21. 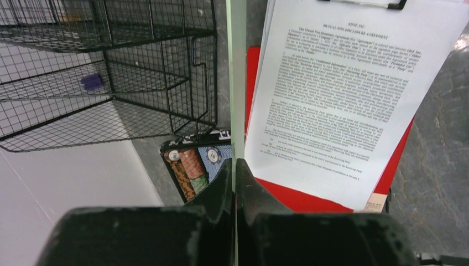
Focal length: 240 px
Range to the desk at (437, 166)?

Around 0.349 metres.

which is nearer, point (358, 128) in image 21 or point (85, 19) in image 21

point (358, 128) in image 21

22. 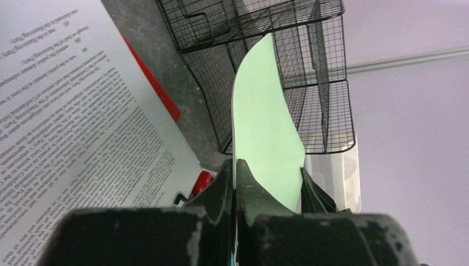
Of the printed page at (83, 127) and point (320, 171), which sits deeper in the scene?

Point (320, 171) is the more distant one.

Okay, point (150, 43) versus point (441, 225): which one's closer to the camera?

Should be point (150, 43).

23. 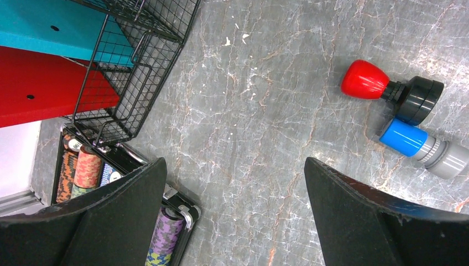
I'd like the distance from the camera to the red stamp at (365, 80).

0.219 metres or so.

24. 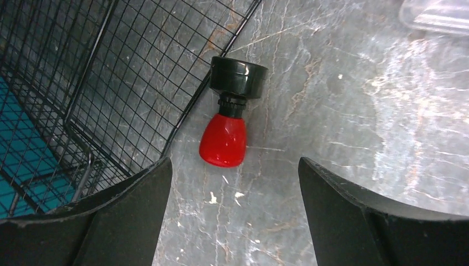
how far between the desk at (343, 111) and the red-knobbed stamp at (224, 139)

About 0.088 metres.

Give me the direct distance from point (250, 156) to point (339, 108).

Just about 0.077 metres.

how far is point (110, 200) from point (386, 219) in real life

0.087 metres

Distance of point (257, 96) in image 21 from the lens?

Somewhere near 0.371 metres.

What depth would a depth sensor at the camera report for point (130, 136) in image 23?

0.398 metres or so.

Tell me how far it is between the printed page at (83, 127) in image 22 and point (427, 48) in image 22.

My estimate is 1.068 metres.

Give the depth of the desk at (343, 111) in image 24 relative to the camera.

The desk at (343, 111) in image 24 sits about 0.172 metres away.

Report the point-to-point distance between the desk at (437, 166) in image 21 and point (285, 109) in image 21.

I get 0.238 metres.

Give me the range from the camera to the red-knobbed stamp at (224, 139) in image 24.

It's about 0.172 metres away.

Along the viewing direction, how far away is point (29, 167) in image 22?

About 0.173 metres from the camera.

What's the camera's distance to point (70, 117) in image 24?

Depth: 0.256 metres.

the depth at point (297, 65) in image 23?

Roughly 0.273 metres.

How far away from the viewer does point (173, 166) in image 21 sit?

Roughly 0.563 metres from the viewpoint.

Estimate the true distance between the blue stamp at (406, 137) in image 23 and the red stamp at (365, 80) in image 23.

About 0.063 metres, straight-line.

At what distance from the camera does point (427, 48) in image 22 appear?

That's 0.840 metres.

